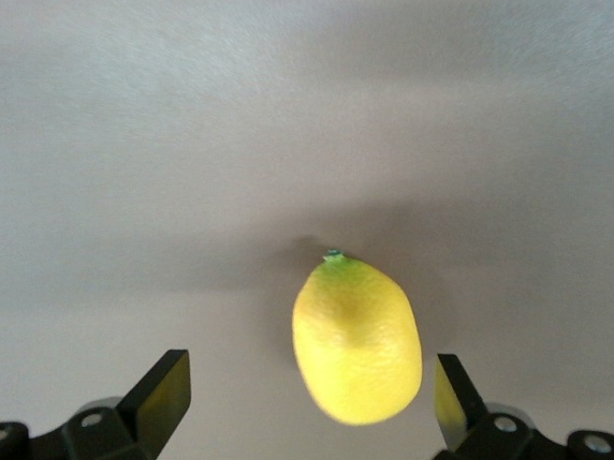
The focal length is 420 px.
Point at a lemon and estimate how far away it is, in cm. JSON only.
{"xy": [355, 338], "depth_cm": 17.8}
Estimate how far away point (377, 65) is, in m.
0.19
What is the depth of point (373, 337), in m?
0.18
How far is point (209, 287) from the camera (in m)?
0.23
